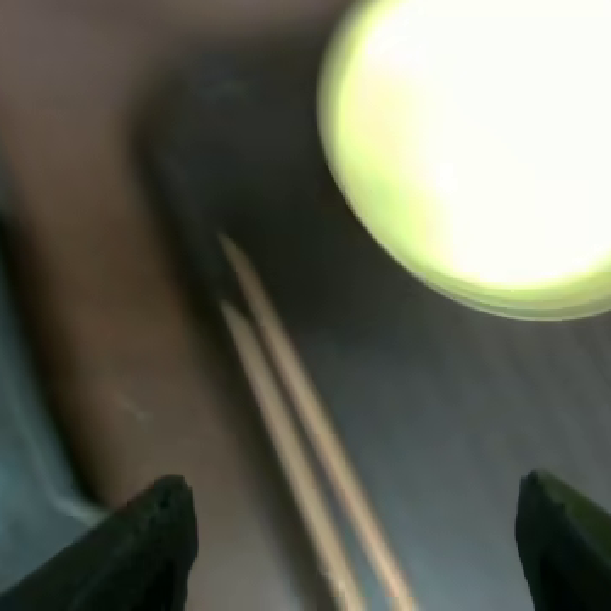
### For lining up with the yellow plate at (515,153), which lateral direction is correct for the gripper?
Right

### Could you check whether the chopsticks at (282,423) is right or left of the gripper in this image?
Left

### If the goal is to widen the gap to the yellow plate at (515,153), should the gripper travel up or down in the image?
Down

### Does forward motion of 50 cm put the gripper's fingertips on the far side of the point level with the yellow plate at (515,153)? Yes or no?
Yes

